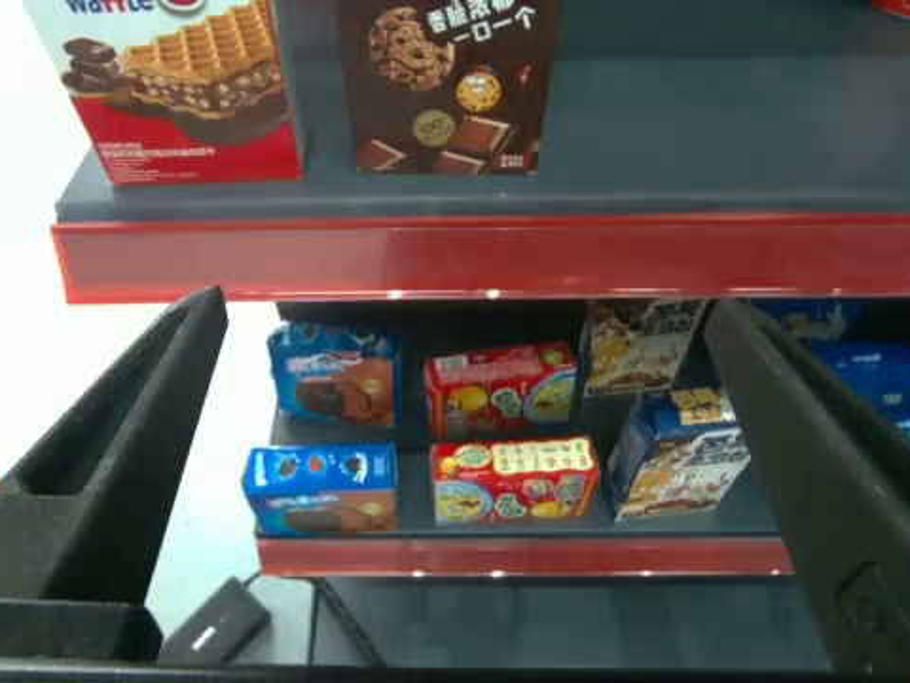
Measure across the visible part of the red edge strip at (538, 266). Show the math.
True span ≈ 3.9 cm
Endpoints: (538, 216), (539, 296)
Apparent span = √((539 − 538)² + (296 − 216)²) = 80 px
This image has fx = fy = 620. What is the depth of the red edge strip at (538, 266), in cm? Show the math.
Distance = focal length × true span ÷ apparent span = 620 × 3.9 ÷ 80 = 30.2 cm
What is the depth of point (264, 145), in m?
0.284
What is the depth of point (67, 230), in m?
0.290
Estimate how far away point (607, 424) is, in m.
0.675
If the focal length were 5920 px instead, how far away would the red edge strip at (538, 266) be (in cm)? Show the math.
Distance = focal length × true span ÷ apparent span = 5920 × 3.9 ÷ 80 = 288.6 cm
